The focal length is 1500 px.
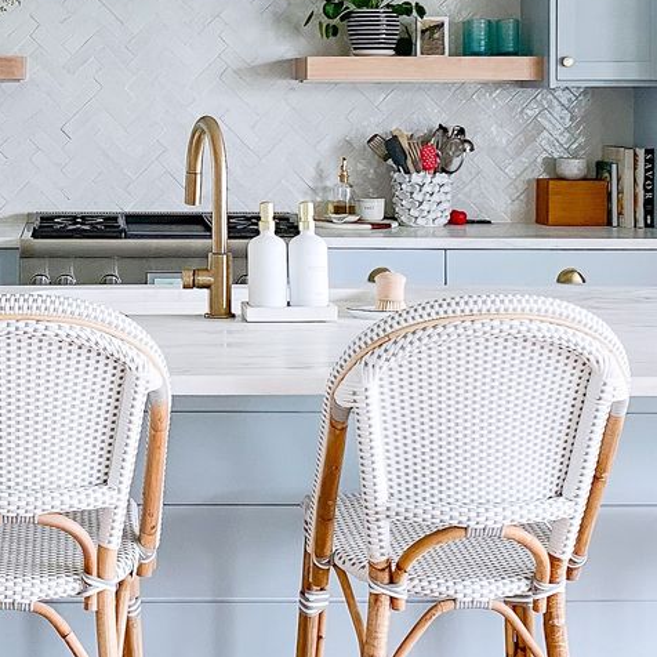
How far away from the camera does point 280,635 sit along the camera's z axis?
252cm

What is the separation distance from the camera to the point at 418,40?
4.61 metres

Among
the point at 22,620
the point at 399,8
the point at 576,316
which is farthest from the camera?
the point at 399,8

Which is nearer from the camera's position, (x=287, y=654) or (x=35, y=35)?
(x=287, y=654)

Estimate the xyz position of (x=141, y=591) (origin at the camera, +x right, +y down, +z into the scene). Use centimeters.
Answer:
(-31, 43, 250)

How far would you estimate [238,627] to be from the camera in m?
2.51

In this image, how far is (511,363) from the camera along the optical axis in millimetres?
1894

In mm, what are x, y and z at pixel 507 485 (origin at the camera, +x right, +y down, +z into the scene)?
(223, 196, 1955)

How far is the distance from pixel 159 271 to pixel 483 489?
229cm

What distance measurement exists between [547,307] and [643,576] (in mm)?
884

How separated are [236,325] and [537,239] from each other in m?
1.89

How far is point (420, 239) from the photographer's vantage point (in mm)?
4264

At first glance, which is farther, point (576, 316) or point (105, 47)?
point (105, 47)

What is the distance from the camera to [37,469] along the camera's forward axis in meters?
1.85

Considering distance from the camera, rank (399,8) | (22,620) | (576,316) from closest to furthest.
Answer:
(576,316) → (22,620) → (399,8)

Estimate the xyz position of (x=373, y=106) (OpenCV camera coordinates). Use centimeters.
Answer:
(14, -71, 483)

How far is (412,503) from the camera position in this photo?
6.36ft

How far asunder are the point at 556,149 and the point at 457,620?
260 centimetres

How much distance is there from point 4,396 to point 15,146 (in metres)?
3.00

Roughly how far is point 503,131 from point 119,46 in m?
1.26

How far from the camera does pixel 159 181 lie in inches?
187

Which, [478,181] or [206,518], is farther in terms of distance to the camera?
[478,181]

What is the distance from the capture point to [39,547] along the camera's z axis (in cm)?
204
